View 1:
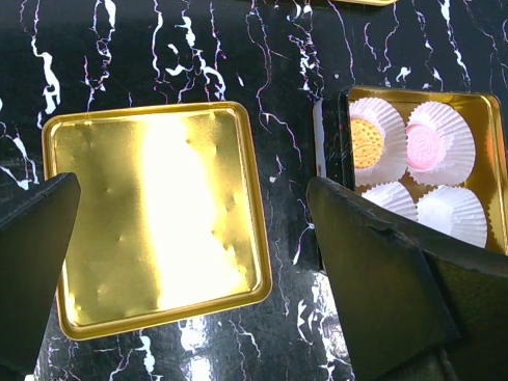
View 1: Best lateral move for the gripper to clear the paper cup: left.
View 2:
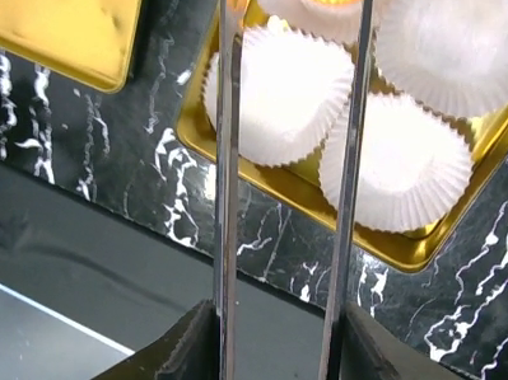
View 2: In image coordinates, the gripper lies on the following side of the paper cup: left.
